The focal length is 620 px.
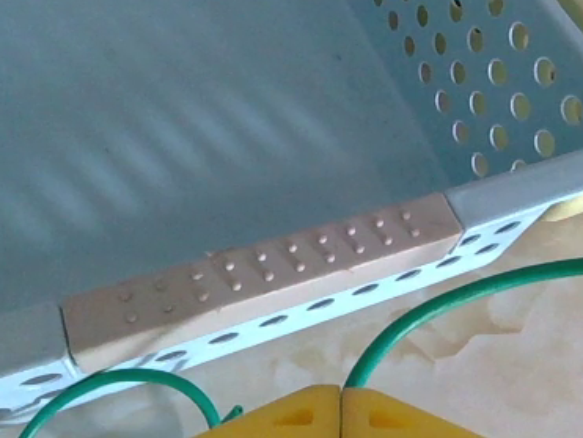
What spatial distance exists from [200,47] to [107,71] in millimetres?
38

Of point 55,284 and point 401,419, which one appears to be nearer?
point 401,419

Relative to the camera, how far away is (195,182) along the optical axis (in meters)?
0.221

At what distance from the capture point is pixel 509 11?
18.2 centimetres

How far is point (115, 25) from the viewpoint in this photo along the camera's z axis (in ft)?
0.832

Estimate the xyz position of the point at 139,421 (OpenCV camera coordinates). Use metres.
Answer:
(-0.043, 0.058, 0.182)

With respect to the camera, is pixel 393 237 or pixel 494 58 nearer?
pixel 393 237

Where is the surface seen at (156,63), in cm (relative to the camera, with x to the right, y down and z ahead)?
(-5.3, -6.2, 24.6)

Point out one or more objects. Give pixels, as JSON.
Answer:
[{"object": "green cable", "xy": [550, 272]}]

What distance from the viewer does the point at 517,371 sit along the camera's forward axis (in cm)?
20.2

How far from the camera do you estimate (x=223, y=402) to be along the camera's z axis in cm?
18.7

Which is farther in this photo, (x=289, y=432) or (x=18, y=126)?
(x=18, y=126)

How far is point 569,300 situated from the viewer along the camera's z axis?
0.714 feet

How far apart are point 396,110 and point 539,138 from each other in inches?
2.92

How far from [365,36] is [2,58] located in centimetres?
14.5

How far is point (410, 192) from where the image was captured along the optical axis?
22.9 cm

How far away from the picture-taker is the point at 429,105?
0.235m

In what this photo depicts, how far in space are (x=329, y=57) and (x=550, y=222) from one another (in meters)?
0.112
